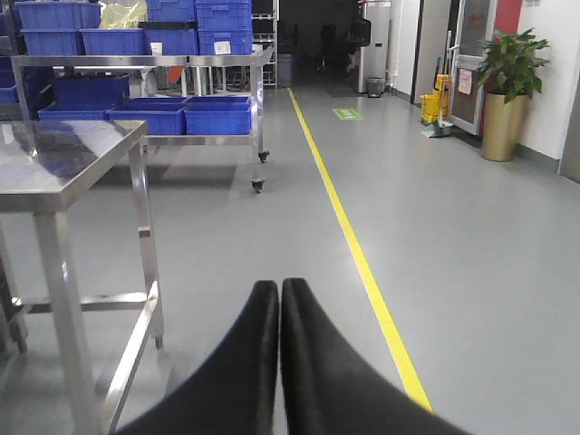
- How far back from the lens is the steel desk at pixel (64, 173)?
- 33.2 in.
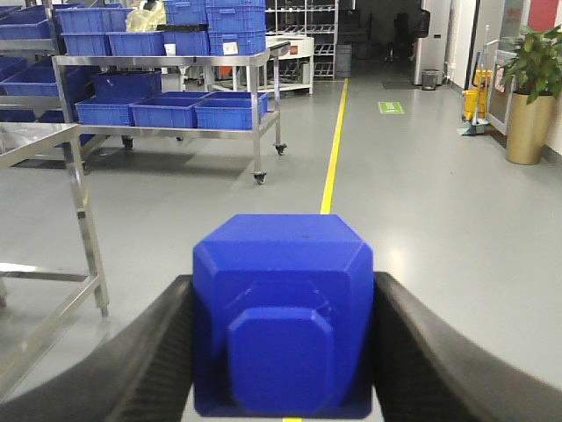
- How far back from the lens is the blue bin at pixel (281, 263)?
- 3.9 in.
